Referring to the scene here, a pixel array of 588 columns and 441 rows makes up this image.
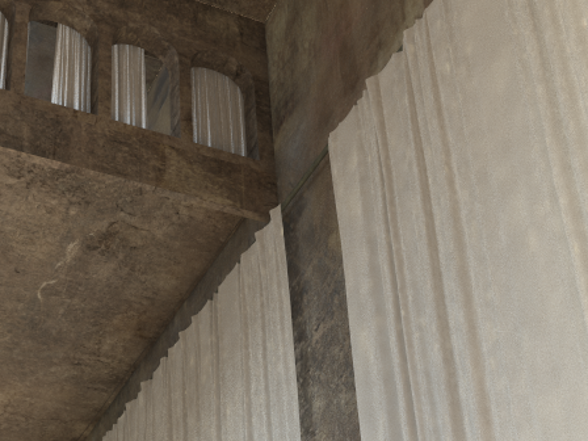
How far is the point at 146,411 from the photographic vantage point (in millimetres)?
13645

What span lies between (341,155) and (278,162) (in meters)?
1.83

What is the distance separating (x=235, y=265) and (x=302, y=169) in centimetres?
130

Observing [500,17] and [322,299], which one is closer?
[500,17]

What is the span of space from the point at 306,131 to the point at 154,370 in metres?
4.15

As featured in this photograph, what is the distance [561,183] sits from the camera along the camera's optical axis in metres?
7.42

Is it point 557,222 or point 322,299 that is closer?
point 557,222

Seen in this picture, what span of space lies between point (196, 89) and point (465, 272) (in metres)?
5.48

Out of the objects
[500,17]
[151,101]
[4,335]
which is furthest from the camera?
[151,101]

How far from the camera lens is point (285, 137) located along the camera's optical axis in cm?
1220

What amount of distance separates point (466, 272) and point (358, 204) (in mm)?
1901

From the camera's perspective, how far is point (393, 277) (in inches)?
356

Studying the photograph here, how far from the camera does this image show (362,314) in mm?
9406

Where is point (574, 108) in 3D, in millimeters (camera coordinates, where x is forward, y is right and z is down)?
(7590, 1739, -673)

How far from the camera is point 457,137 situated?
8799mm

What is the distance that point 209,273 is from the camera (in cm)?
1329

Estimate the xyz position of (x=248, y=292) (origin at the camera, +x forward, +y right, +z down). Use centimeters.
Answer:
(1171, -46, 72)

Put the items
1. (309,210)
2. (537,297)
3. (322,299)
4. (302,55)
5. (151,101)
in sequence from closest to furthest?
1. (537,297)
2. (322,299)
3. (309,210)
4. (302,55)
5. (151,101)

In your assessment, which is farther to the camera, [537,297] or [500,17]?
[500,17]

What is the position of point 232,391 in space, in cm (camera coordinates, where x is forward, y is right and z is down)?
(1141, -60, 169)

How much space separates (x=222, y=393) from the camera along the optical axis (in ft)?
38.2

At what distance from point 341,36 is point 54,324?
203 inches

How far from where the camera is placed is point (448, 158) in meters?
8.84
